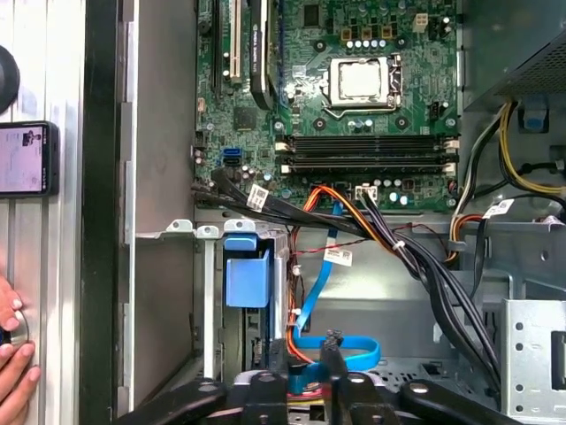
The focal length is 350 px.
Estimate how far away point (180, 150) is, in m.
0.308
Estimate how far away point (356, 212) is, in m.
0.272
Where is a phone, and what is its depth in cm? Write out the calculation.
Location: (27, 158)
Edge pixels: (29, 121), (29, 196)
Size in the image = 196 - 121 = 75 px
Physical size: about 7.8 cm
Distance = focal length * physical size / size in the image = 350 * 7.8 / 75 = 36.4 cm
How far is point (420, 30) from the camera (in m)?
0.317
